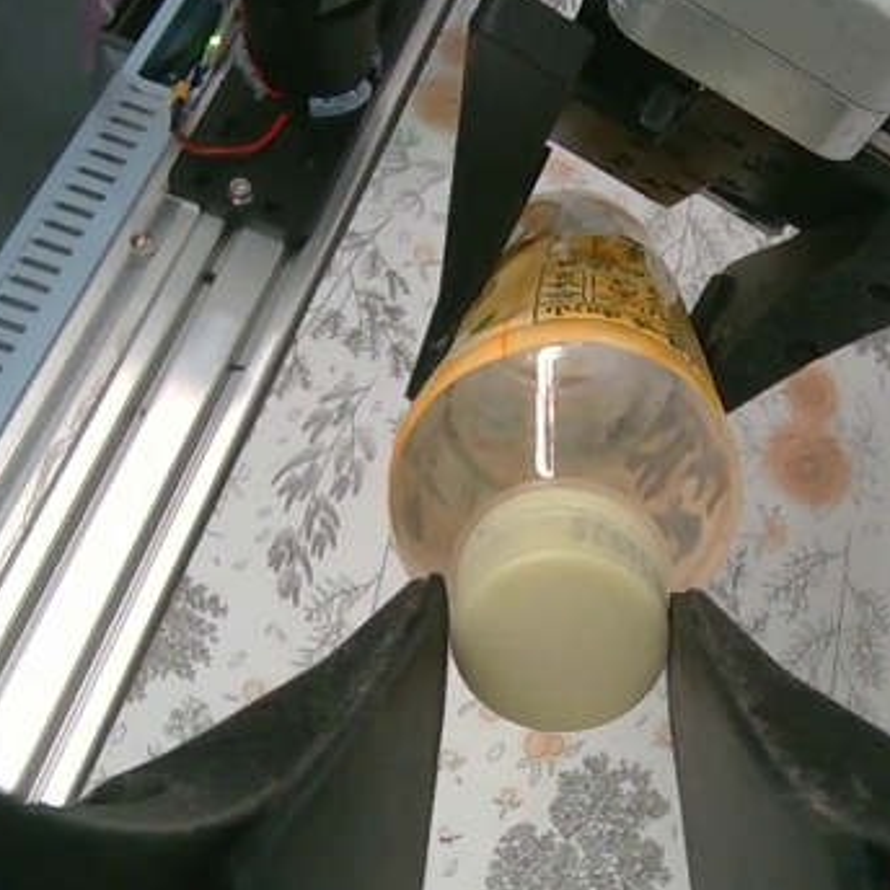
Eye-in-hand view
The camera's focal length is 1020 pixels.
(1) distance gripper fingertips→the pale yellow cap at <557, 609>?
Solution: 1.6 centimetres
